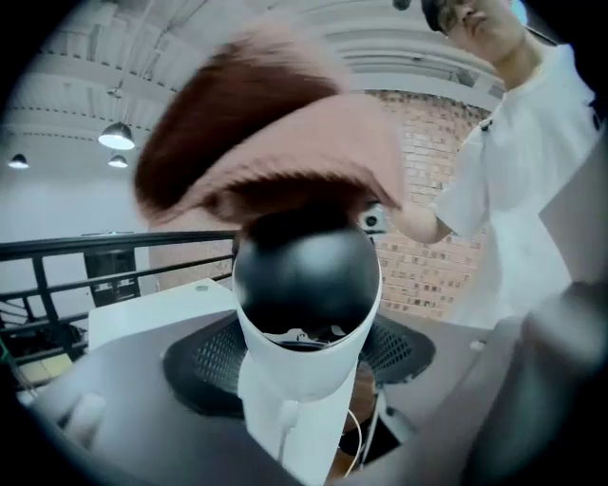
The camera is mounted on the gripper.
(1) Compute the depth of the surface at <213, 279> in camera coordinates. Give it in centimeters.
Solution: 111.2 cm
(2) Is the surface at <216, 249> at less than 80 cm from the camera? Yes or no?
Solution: no
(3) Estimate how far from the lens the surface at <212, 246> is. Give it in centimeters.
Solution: 175.7 cm
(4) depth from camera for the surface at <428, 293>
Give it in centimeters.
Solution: 82.6 cm
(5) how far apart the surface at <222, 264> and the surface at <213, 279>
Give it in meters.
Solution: 0.616 m
